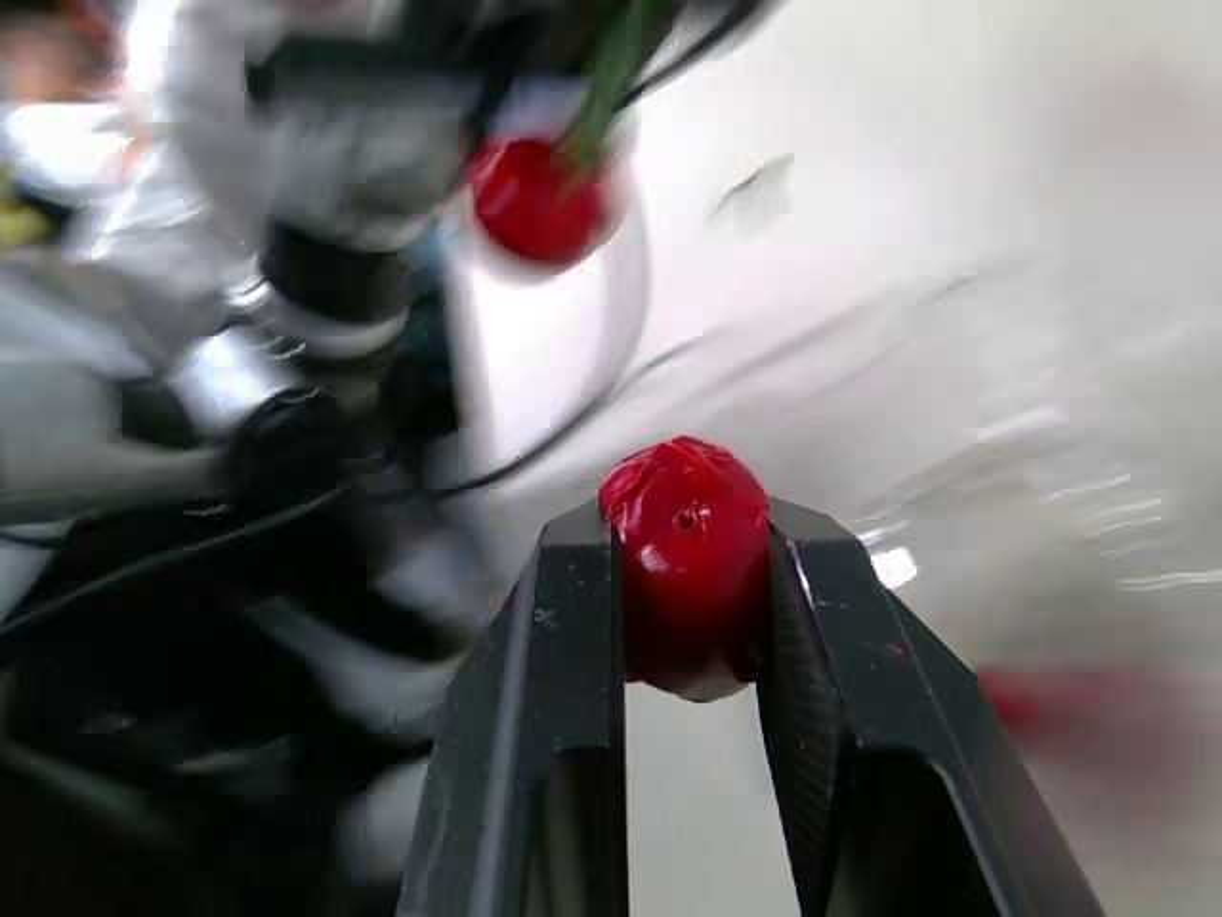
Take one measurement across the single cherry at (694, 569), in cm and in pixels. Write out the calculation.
True size ≈ 3.0 cm
Edges: (674, 439), (715, 699)
Size in the image = sqrt((715 - 674)^2 + (699 - 439)^2) = 263 px
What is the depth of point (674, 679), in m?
0.082
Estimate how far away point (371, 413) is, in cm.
36.5
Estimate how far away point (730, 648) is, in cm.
8.0
